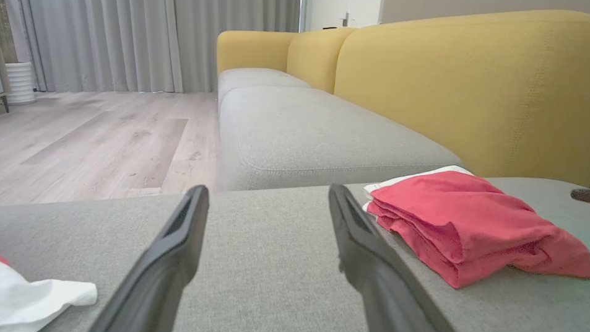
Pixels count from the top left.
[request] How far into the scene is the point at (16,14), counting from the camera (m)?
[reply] around 2.71 meters
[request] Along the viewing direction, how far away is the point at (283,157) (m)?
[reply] around 0.66 meters
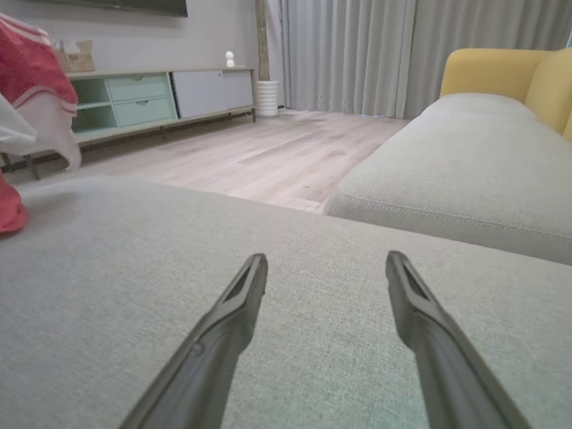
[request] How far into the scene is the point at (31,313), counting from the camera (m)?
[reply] around 0.22 meters
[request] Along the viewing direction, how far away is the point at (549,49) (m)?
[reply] around 2.42 meters
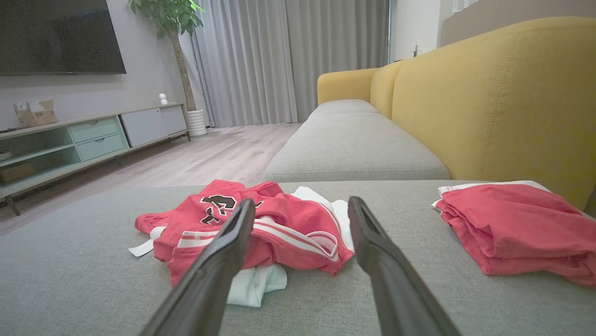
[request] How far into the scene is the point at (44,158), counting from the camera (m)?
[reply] around 1.72 meters
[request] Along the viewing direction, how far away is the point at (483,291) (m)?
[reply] around 0.22 meters
